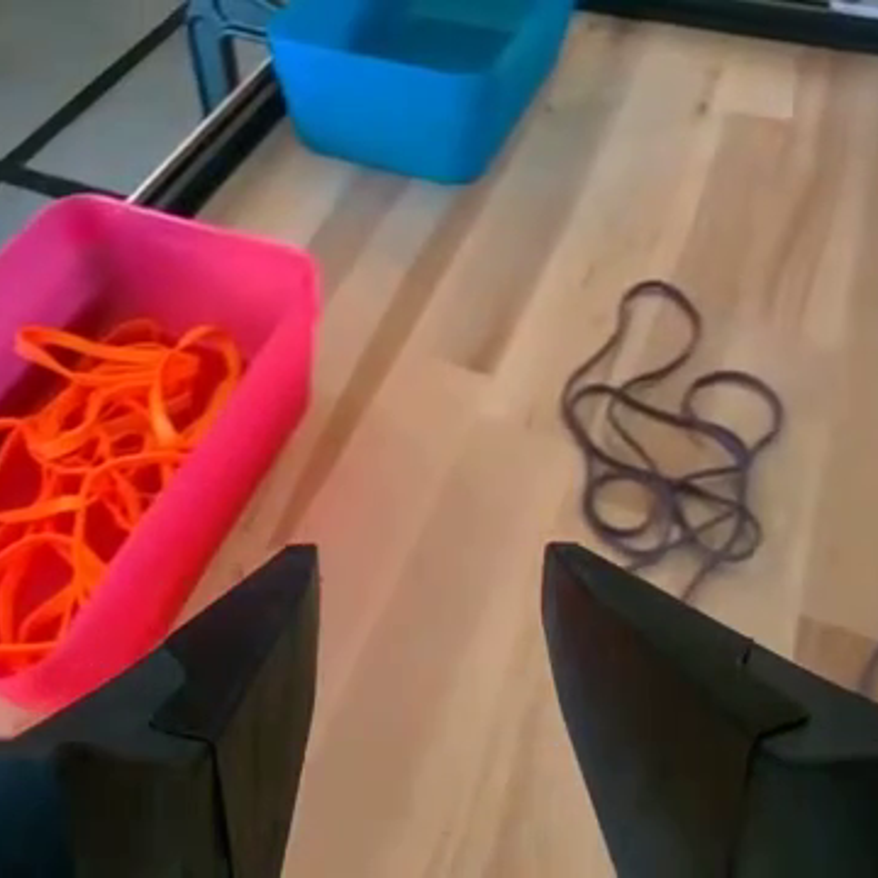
Teleop check — nudging the hand 0.17 metres forward, would it still be short of the blue basket located at [408, 74]? Yes or no?

Yes

The pink basket located at [106, 264] — how far ahead of the fingertips along the approach axis (metres)? Roughly is fine.

0.26

Is the pink basket located at [106, 264] to your left, gripper-wise? Yes or no?

Yes

